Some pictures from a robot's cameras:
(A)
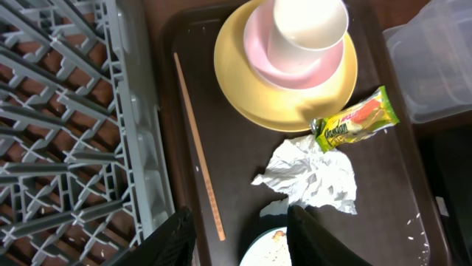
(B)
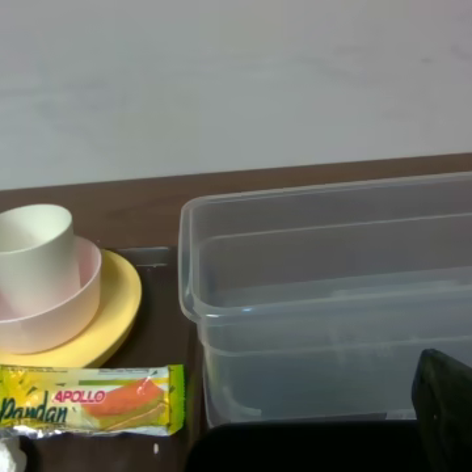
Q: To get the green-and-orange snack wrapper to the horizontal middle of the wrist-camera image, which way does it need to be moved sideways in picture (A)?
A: Left
